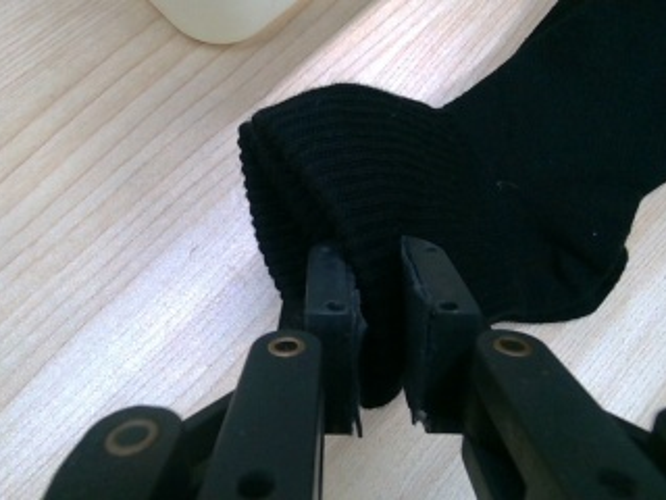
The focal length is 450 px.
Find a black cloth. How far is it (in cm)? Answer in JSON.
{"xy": [513, 173], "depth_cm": 17.7}
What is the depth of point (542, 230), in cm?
17.5
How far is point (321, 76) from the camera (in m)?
0.189
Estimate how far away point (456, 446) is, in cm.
16.6
